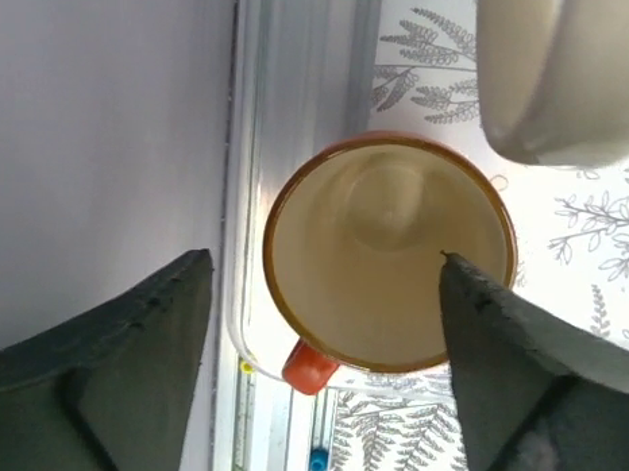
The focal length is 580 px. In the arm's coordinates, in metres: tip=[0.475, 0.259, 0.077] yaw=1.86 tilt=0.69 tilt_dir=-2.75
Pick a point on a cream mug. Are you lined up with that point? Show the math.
Cream mug: at (385, 204)
Spot straight below the gripper: (328, 246)
Gap right in the image ≈ 0.016 m
Gap up in the image ≈ 0.006 m
Image right, in the arm's axes = (cos(yaw), sin(yaw)) = (cos(1.86), sin(1.86)) = (-0.285, 0.958)
Image up, in the arm's axes = (-sin(yaw), cos(yaw)) = (-0.958, -0.285)
Move = gap right · image right + gap up · image up = 0.016 · (-0.285, 0.958) + 0.006 · (-0.958, -0.285) = (-0.010, 0.014) m
Goal = tip + move = (0.475, 0.259) + (-0.010, 0.014) = (0.465, 0.273) m
Distance to move = √((-0.010)² + 0.014²) = 0.017 m
Lined up (within 0.02 m)? 0.017 < 0.02, so yes
